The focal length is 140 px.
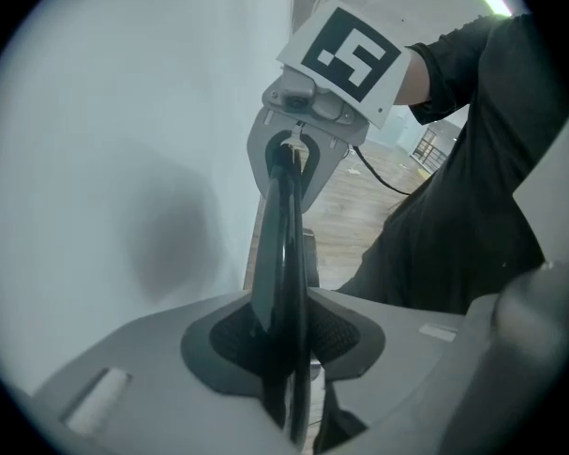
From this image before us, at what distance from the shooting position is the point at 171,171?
0.165 metres

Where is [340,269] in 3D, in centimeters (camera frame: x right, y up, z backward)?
(46.0, -34.9, -109.9)

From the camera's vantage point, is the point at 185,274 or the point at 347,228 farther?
the point at 347,228

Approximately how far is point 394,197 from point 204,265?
274.1 centimetres

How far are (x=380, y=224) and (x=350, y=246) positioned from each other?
63.5 centimetres

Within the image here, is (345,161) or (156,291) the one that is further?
(345,161)

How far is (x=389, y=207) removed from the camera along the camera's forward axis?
179.5 centimetres

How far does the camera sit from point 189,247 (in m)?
0.255

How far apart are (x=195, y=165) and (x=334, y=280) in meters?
1.113

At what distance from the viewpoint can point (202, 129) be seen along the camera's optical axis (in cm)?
21.6

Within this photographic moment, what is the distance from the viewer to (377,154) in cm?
338.0

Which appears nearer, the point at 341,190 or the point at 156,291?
the point at 156,291

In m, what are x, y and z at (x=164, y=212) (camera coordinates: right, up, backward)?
(-0.176, 0.020, -0.169)

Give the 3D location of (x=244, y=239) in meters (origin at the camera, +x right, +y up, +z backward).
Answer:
(-0.240, -0.074, -0.822)

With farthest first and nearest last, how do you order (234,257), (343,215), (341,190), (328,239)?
1. (341,190)
2. (343,215)
3. (328,239)
4. (234,257)

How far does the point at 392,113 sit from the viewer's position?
327.1 centimetres

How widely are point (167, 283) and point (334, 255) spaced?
1.172 metres

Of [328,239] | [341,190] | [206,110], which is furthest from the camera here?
[341,190]

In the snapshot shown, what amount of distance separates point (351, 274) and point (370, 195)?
1378 mm

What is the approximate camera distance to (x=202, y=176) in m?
0.267

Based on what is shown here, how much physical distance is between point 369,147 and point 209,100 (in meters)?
4.944

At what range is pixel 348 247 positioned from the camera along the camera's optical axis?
1.248m

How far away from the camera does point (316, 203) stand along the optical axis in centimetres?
153.3
